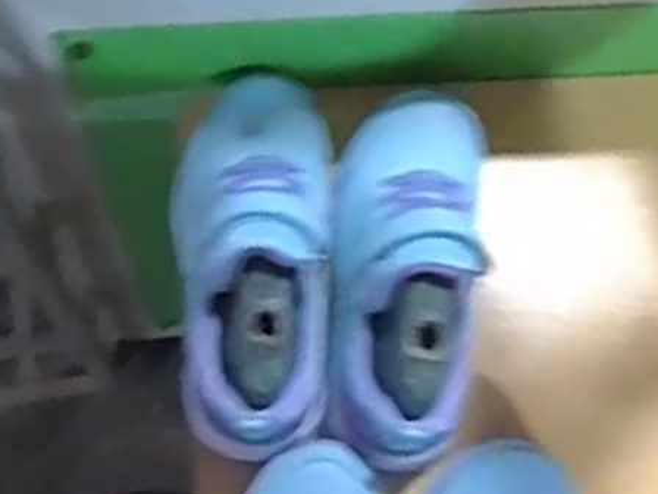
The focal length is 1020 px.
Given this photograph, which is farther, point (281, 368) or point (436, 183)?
point (436, 183)

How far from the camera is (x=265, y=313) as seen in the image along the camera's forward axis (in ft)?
1.514

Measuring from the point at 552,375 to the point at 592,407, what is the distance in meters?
0.027

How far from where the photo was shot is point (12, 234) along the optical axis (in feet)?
2.405

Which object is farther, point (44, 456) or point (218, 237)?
point (44, 456)

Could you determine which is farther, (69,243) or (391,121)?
(69,243)

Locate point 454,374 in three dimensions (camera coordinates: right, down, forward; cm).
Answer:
(5.9, 6.0, 48.4)

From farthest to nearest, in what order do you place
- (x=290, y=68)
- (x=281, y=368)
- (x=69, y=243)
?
(x=69, y=243)
(x=290, y=68)
(x=281, y=368)

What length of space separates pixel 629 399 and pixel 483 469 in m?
0.103

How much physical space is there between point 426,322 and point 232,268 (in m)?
0.091

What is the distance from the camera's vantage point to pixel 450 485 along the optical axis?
49.9cm

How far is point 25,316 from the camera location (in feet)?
3.209

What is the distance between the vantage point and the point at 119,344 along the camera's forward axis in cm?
122.3

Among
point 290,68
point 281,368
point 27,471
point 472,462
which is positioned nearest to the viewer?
point 281,368

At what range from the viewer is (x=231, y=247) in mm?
454

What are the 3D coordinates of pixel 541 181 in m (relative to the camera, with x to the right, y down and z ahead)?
(0.122, -0.038, 0.599)

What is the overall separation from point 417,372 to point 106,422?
33.04 inches

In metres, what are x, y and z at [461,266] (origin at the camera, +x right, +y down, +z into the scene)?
(0.060, 0.009, 0.468)

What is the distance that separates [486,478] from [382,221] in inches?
5.24

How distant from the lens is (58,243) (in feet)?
2.580

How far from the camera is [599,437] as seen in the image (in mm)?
554

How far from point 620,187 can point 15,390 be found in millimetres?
761

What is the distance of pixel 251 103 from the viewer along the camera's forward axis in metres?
0.537
